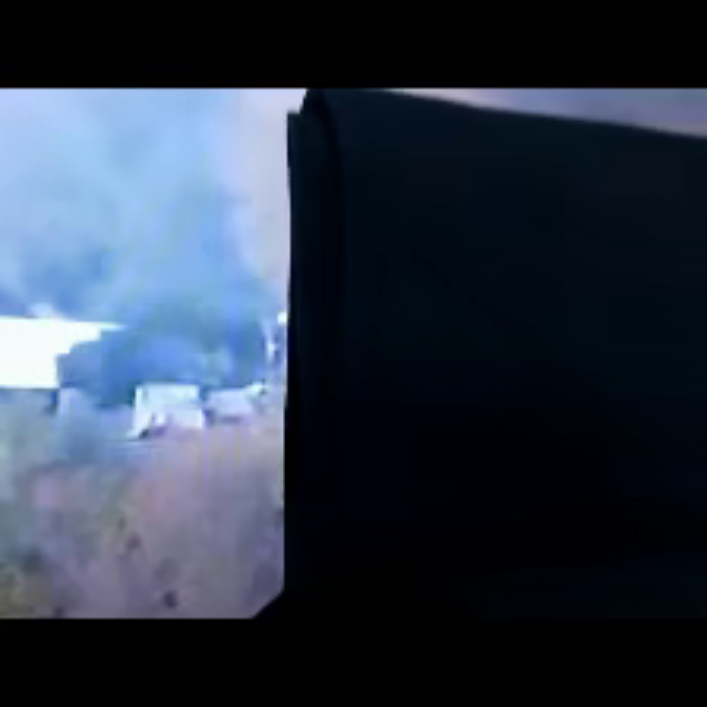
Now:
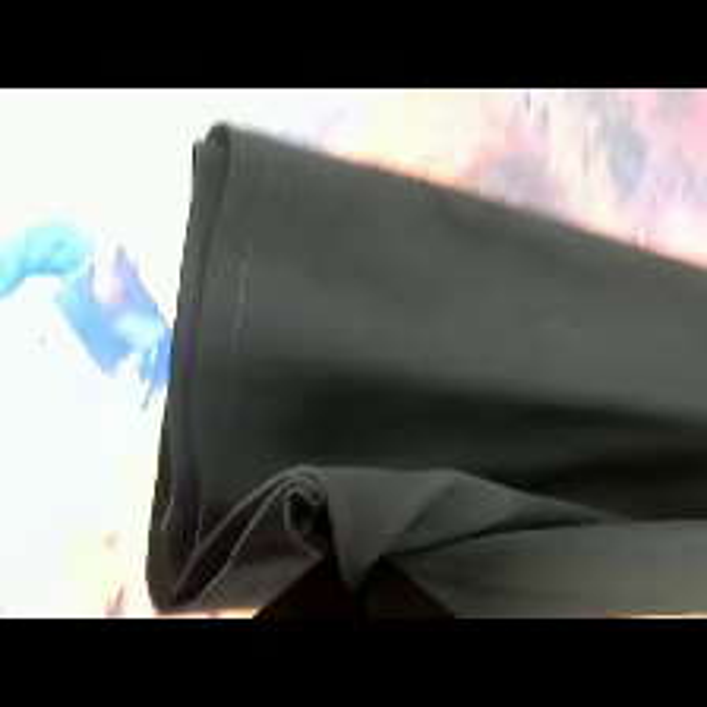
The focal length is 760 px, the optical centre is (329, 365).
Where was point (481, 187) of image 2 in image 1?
[689, 122]
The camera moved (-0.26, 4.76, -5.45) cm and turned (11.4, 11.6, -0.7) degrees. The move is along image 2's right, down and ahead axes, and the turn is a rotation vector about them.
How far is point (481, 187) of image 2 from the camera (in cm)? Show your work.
Match in image 1: (689, 122)
Lens distortion: small
Corrected for the turn = (689, 122) rotated by (-11.4, -11.6, 0.7) degrees = (506, 295)
Shift in y = 295 − 187 = 108 px
Pixels from centre = 295 − 365 = -70 px
Depth = (focal length × move down − pixels from centre × move ahead) / shift = (760 × 4.76 − (-70) × (-5.45)) / 108 = (3617.6 − 381.5) / 108 = 3236.1 / 108 = 30.0 cm
